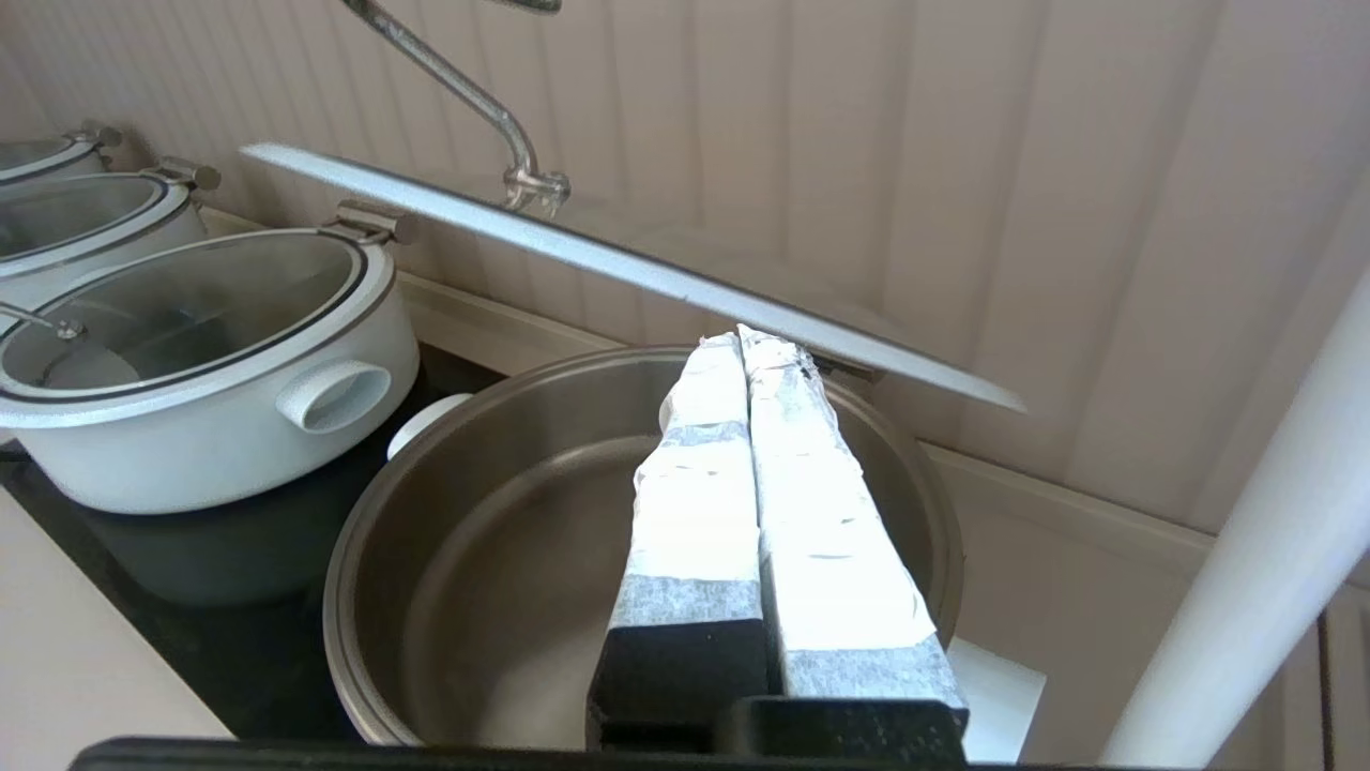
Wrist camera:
- viewer distance to the handle at (335,392): 549 millimetres
- the handle at (335,392) len: 86 millimetres
- width across the handle at (335,392): 52 millimetres
- the pot at (236,367) depth (from camera): 513 millimetres
